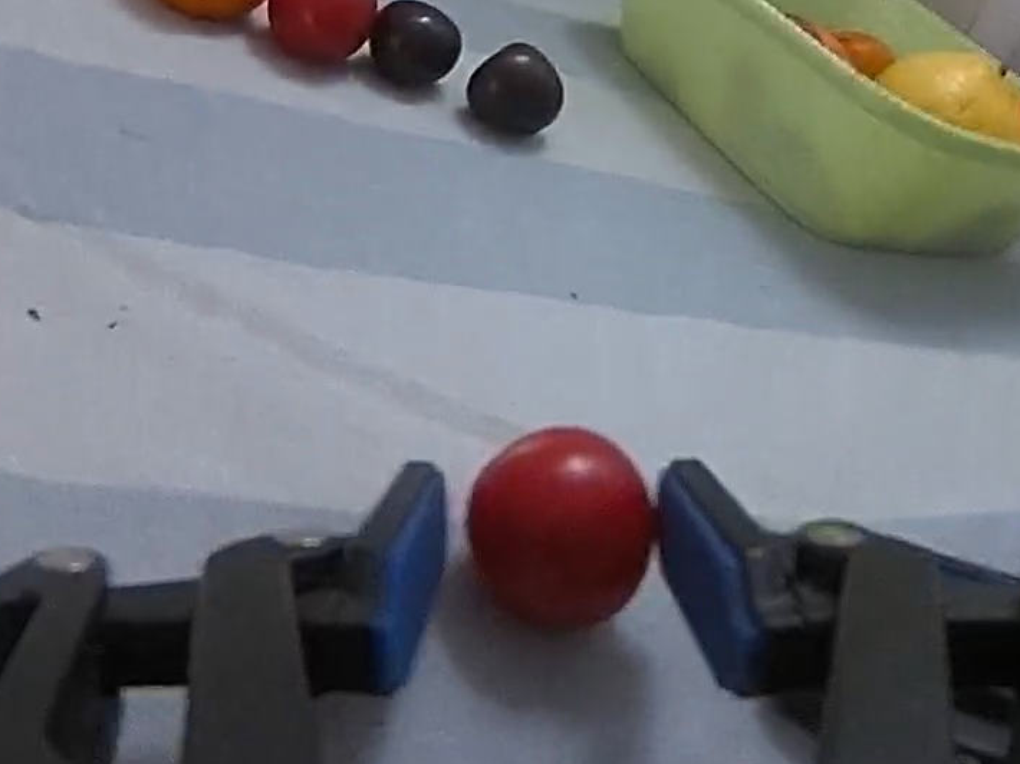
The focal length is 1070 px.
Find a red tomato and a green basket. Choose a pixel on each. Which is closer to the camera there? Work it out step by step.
Red tomato: pixel (561, 524), depth ~ 14.6 cm
Green basket: pixel (845, 129), depth ~ 30.4 cm
Comparison: 14.6 < 30.4
Closer to the camera: red tomato
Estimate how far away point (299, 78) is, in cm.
26.9
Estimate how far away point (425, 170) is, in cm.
25.9
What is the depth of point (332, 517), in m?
0.161
